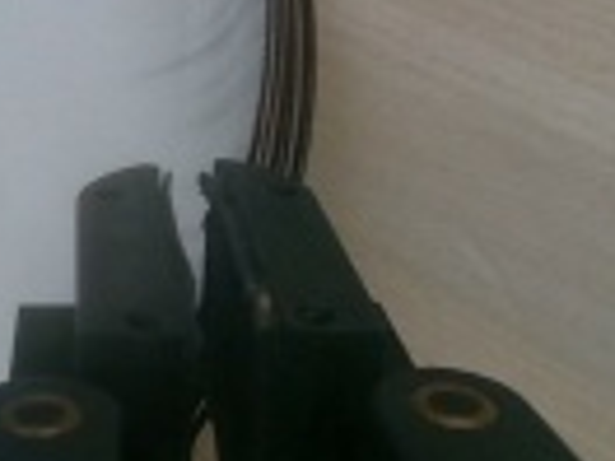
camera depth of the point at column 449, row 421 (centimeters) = 7
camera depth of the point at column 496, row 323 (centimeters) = 16
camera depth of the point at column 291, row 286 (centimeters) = 8
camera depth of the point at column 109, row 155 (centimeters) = 16
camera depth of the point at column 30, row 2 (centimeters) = 17
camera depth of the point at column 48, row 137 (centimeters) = 17
